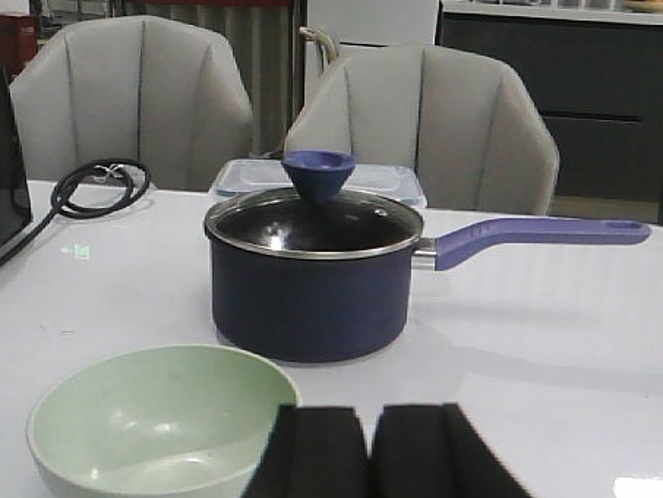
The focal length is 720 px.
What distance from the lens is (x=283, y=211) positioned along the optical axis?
1.842 feet

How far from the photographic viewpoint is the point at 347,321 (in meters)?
0.525

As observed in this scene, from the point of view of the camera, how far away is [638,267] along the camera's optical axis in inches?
30.54

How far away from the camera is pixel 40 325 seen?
1.909 ft

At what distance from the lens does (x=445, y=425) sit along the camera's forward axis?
108mm

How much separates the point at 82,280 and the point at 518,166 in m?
0.840

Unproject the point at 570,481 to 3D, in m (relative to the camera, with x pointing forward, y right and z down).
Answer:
(0.425, 0.142, 0.138)

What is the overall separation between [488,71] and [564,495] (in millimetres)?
1054

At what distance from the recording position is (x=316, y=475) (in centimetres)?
9.5

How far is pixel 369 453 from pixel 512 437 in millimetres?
388

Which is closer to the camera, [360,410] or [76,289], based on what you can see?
[360,410]

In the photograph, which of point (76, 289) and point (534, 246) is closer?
point (76, 289)

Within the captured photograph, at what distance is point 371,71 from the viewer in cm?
134.7

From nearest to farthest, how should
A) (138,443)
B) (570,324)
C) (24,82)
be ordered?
(138,443) → (570,324) → (24,82)

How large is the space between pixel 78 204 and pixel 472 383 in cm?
55.2

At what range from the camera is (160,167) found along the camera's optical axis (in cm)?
160.5

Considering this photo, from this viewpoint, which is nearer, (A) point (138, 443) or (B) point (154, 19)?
(A) point (138, 443)

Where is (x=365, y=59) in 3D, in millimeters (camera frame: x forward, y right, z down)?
(1346, 63, -351)

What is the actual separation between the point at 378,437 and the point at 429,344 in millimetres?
480

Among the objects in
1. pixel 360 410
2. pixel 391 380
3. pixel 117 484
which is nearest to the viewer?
pixel 117 484

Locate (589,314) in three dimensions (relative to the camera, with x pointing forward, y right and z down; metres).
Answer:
(0.654, 0.236, 0.060)

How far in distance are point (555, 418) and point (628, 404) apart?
6.2 cm

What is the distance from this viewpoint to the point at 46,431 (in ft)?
1.226
